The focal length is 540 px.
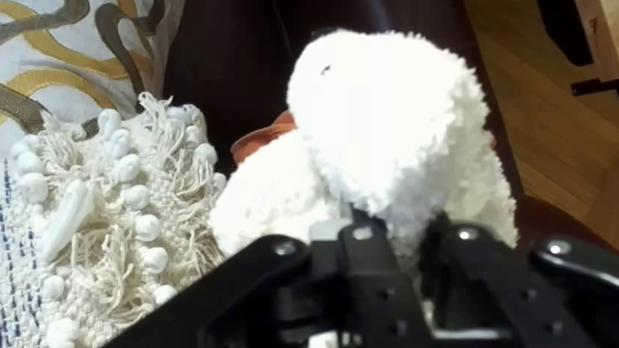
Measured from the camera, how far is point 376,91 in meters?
0.144

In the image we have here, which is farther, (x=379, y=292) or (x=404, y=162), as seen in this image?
(x=404, y=162)

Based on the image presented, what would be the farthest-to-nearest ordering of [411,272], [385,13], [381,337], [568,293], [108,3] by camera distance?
[385,13] > [108,3] > [411,272] > [568,293] > [381,337]

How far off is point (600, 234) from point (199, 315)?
1.436m

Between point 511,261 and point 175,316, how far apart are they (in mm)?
67

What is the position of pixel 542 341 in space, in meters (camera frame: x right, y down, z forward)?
(0.036, 0.026, 0.088)

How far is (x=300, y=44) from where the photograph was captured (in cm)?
71.8

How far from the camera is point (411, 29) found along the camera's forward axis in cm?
56.2

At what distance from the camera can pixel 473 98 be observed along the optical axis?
5.77 inches

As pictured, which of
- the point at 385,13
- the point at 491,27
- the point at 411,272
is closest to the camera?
the point at 411,272

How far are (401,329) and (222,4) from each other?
0.652m

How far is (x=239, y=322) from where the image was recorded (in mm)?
102

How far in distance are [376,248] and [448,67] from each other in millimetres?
56

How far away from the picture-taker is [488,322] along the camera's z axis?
0.331 feet

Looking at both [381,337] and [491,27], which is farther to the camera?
[491,27]

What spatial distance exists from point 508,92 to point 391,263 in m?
1.298

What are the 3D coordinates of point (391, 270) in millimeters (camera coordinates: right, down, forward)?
(16, 19, 109)

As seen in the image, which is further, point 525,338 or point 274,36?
point 274,36

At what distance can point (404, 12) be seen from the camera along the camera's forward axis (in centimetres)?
56.2

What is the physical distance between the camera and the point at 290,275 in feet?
0.376

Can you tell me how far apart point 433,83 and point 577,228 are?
0.408m

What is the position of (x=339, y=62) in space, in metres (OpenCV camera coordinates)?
(0.008, -0.031, 0.151)

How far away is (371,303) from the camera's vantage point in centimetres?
9.6
